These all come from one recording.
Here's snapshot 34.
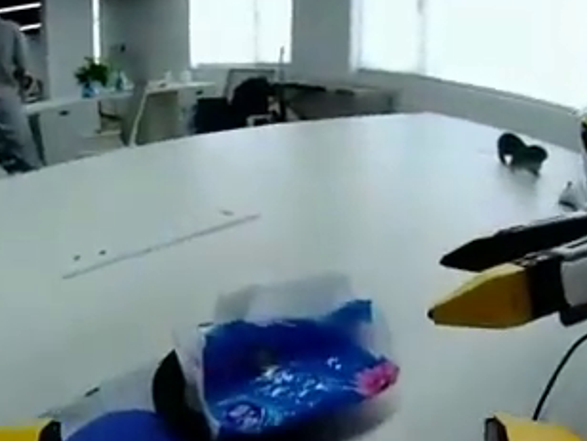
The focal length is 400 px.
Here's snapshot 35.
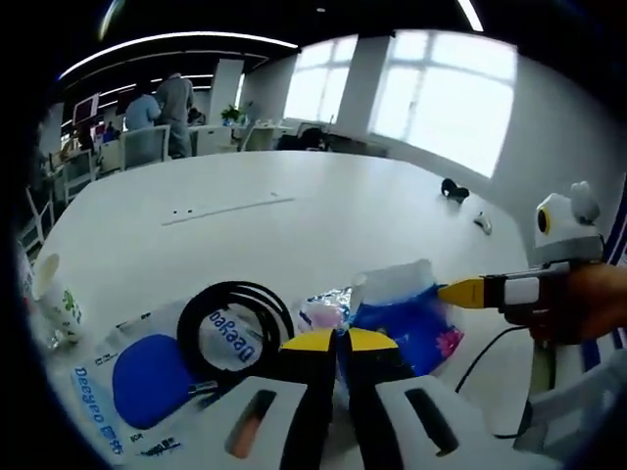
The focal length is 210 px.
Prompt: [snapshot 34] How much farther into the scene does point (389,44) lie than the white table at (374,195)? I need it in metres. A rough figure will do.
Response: about 2.0 m

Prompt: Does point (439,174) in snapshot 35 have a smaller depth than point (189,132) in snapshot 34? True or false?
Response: true

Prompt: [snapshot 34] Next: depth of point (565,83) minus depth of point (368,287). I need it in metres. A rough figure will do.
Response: about 1.5 m

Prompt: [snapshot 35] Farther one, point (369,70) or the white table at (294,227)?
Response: point (369,70)

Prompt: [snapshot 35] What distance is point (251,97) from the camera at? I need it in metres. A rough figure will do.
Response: about 4.4 m

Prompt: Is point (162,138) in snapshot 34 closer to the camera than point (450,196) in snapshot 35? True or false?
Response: false

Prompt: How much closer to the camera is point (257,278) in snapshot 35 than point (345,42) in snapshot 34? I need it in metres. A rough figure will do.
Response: 2.6 m

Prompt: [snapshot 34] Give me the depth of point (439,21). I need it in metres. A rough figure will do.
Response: about 2.3 m

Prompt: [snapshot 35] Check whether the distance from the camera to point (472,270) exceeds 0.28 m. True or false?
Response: true

